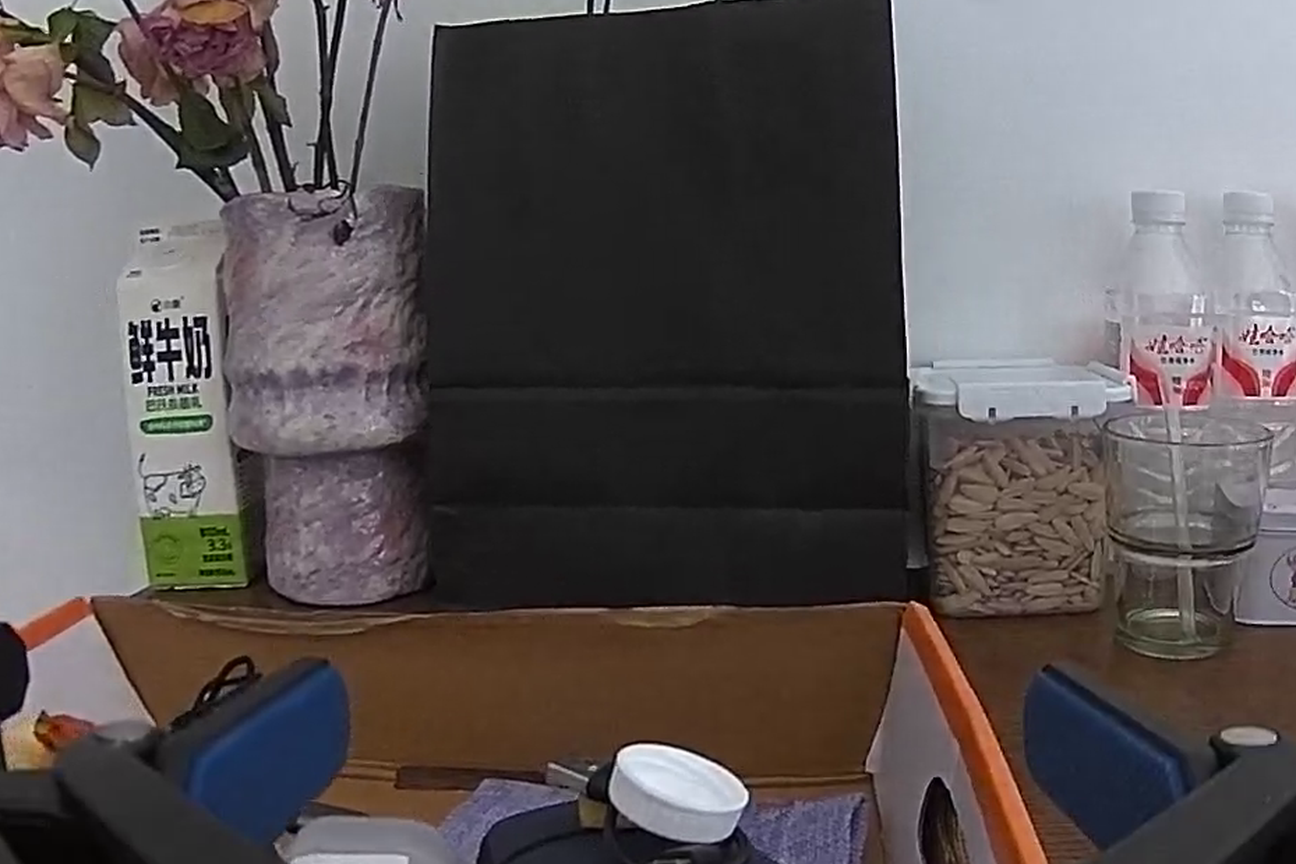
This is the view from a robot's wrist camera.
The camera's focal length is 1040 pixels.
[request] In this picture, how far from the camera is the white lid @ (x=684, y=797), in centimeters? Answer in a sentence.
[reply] The z-distance from the camera to the white lid @ (x=684, y=797) is 21.4 centimeters.
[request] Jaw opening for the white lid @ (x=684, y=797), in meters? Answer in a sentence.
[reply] The width across the white lid @ (x=684, y=797) works out to 0.030 meters.
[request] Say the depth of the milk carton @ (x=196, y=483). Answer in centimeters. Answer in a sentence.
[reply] From the lens, the milk carton @ (x=196, y=483) is about 61.0 centimeters away.
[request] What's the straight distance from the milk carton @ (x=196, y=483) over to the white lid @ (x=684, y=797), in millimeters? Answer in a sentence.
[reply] Measured point to point, the milk carton @ (x=196, y=483) and the white lid @ (x=684, y=797) are 508 millimeters apart.
